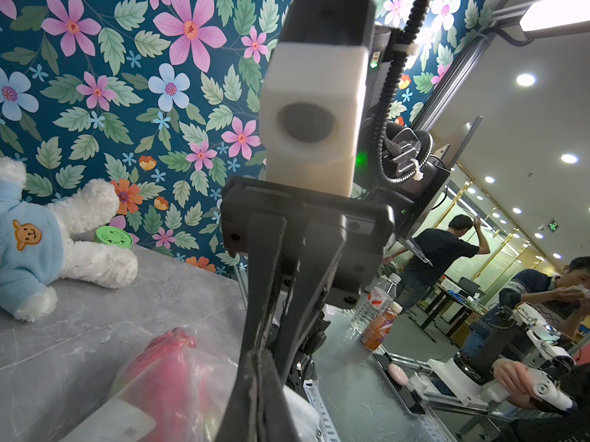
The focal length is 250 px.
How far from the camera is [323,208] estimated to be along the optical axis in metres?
0.14

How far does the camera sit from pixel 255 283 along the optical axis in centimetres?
11.2

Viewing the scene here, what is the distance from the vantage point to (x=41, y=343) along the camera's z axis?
27.7 cm

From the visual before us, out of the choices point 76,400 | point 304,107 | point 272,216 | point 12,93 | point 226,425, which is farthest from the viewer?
point 12,93

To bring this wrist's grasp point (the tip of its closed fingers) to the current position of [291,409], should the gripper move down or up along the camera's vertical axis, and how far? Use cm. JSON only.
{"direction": "down", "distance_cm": 9.3}

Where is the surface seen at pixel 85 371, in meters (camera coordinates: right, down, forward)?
(-0.275, 0.186, 0.288)

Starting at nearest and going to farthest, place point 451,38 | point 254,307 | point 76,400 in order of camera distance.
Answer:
point 254,307, point 76,400, point 451,38

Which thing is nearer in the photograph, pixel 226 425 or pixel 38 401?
pixel 226 425

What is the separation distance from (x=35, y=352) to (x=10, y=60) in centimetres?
49.8

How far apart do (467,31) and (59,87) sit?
1022 mm

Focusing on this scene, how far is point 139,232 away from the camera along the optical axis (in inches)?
24.12

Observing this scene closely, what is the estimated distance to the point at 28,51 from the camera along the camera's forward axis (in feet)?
1.30

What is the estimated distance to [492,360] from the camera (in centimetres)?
92.3

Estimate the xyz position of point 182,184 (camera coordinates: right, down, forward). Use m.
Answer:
(-0.294, -0.089, 0.609)

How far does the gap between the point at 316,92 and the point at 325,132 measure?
1.4 cm

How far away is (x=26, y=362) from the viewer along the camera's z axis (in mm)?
253

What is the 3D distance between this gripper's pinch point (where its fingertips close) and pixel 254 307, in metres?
0.02

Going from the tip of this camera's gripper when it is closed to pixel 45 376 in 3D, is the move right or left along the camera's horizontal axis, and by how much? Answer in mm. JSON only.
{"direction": "left", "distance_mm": 285}

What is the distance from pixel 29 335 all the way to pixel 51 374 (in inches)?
2.49

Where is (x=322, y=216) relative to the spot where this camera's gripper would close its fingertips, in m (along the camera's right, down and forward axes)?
(0.027, -0.053, 0.040)

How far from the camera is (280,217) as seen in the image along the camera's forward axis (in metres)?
0.13

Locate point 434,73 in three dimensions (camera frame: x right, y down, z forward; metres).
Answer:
(0.395, -0.399, 0.778)

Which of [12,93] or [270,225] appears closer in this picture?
[270,225]

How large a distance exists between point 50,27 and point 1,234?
0.39 metres

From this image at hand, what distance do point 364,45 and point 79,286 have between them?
51.4 cm

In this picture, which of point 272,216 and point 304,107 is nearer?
point 304,107

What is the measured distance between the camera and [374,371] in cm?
76.4
